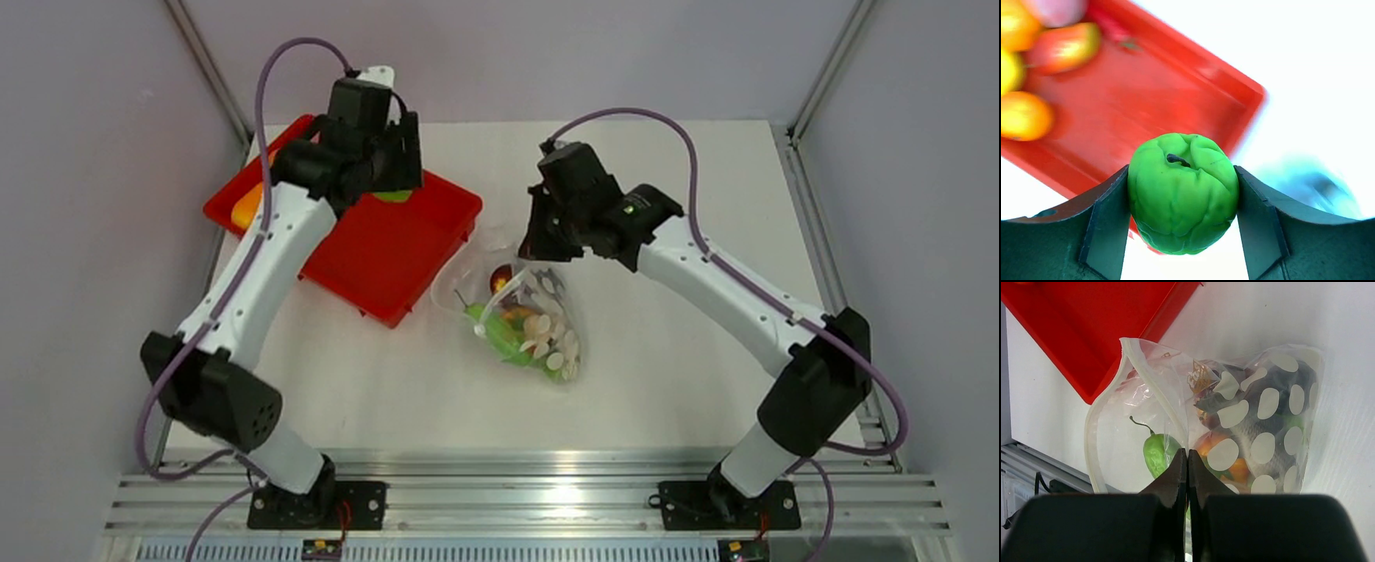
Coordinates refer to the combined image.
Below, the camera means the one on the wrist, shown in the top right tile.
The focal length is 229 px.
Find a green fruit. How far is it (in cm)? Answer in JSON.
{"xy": [1182, 196], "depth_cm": 10.7}
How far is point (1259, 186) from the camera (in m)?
0.110
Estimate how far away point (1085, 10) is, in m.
0.373
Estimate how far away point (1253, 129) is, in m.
0.410
